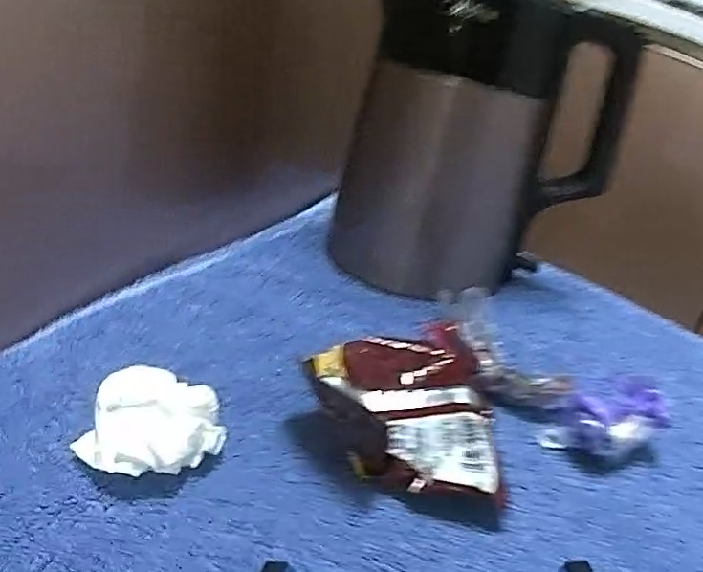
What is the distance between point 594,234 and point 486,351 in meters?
0.859

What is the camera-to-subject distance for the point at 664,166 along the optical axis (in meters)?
0.968

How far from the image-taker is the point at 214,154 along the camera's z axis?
0.434 meters

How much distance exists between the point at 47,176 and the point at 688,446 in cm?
42.6

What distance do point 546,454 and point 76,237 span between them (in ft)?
1.032

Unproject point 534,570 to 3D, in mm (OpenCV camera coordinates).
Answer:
(78, 121, 222)

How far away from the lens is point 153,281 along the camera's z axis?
0.406m

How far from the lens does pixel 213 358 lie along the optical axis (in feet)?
1.095

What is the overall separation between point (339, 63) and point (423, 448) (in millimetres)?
383

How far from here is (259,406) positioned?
0.990 feet

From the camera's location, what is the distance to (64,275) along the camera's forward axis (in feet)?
1.156

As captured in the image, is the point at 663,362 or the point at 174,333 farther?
the point at 663,362

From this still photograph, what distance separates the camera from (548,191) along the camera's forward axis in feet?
1.427

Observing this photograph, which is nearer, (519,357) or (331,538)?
(331,538)

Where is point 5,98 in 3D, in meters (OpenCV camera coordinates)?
(-0.188, -0.112, 0.270)

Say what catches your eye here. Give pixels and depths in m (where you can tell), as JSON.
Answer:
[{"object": "dark red snack wrapper", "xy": [417, 417], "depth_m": 0.268}, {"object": "crumpled white tissue", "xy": [149, 424], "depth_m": 0.243}, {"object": "purple wrapper", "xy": [613, 414], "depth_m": 0.289}, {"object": "silvery clear wrapper", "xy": [513, 374]}]

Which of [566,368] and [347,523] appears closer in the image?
[347,523]

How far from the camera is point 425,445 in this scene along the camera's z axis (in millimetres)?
258
